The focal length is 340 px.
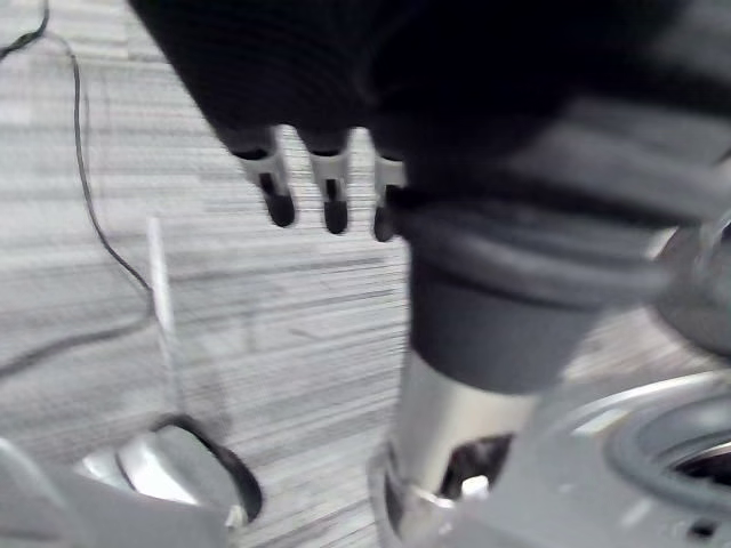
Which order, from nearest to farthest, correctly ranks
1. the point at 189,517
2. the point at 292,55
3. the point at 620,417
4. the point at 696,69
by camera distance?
the point at 696,69
the point at 292,55
the point at 189,517
the point at 620,417

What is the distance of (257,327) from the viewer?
57.8 centimetres

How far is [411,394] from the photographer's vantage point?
0.094 metres

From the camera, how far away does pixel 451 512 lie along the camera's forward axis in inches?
4.20

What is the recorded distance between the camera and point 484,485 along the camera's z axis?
10.4cm

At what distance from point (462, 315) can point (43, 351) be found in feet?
1.979

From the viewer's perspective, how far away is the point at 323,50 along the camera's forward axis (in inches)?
2.83

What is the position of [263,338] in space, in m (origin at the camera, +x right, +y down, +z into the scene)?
(-0.185, 0.088, 0.578)

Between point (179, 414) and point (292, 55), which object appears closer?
point (292, 55)

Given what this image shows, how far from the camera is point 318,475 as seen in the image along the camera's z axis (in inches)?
21.94

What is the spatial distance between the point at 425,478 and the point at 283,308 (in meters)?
0.532

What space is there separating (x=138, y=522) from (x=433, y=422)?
167mm

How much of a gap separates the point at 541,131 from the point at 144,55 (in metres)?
0.820

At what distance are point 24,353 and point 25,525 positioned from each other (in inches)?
18.70

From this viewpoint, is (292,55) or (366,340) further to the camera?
(366,340)

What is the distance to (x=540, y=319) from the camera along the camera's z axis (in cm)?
7.1

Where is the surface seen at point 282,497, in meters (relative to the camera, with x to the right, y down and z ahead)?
(-0.139, 0.323, 0.529)

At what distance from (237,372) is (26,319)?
0.912 ft

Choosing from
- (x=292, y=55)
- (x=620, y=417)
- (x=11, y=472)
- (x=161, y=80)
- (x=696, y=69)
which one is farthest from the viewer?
(x=161, y=80)

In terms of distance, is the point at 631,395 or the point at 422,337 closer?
the point at 422,337

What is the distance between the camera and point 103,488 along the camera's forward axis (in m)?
0.158

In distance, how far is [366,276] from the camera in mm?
689

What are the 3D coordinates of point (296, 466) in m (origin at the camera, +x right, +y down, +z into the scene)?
(-0.123, 0.286, 0.548)
